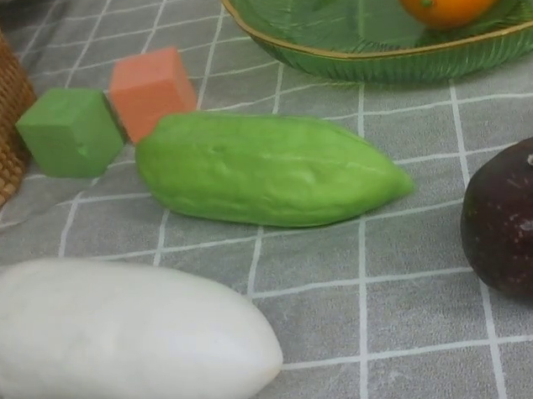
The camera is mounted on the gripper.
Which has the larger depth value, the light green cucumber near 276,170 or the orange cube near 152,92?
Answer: the orange cube
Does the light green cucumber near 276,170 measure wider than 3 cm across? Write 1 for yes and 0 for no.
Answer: 1
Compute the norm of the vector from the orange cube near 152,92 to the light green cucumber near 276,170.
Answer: 127 mm
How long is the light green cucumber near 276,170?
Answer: 125 mm
